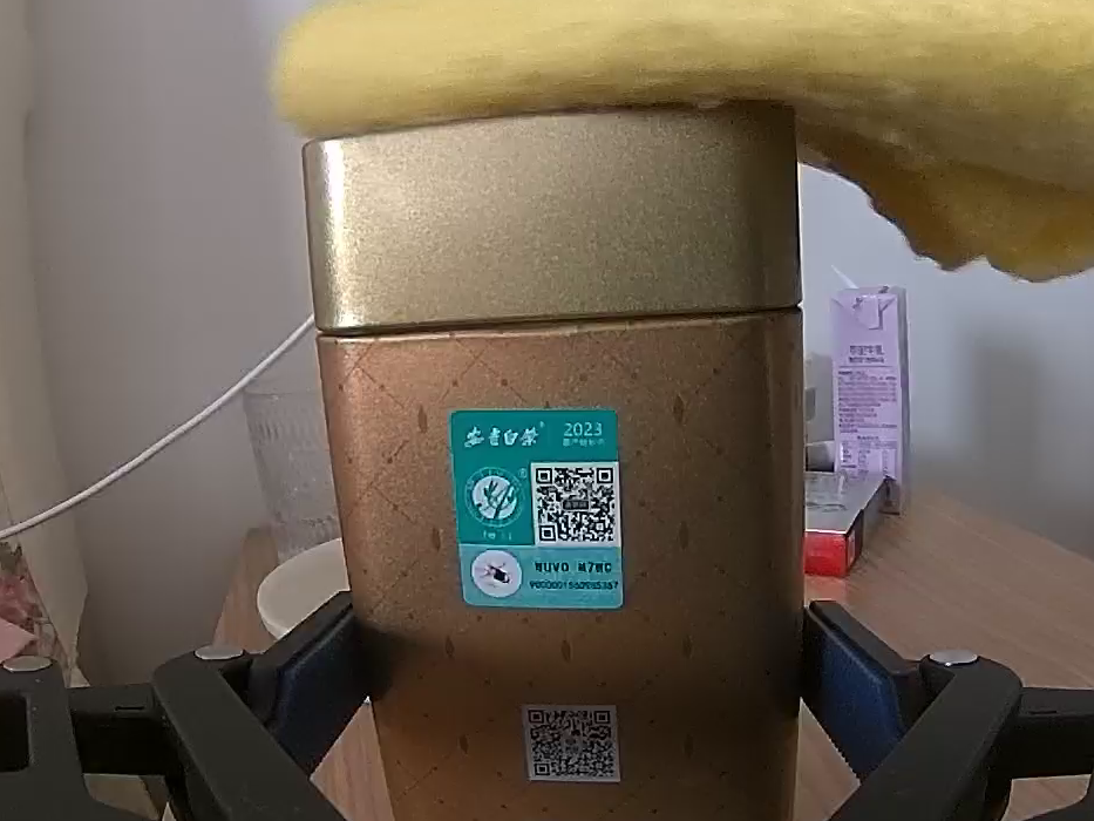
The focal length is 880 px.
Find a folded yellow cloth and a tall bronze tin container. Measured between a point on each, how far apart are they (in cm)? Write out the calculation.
Folded yellow cloth: pixel (760, 63), depth ≈ 9.4 cm
Tall bronze tin container: pixel (561, 510), depth ≈ 10.9 cm
Difference in the image plane ≈ 5.7 cm
Depth difference = 10.9 - 9.4 = 1.5 cm
Straight-line distance = √(difference in the image plane² + depth difference²) = √(5.7² + 1.5²) = 5.9 cm
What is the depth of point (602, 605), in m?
0.11
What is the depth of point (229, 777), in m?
0.07
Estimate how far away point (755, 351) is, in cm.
10.5
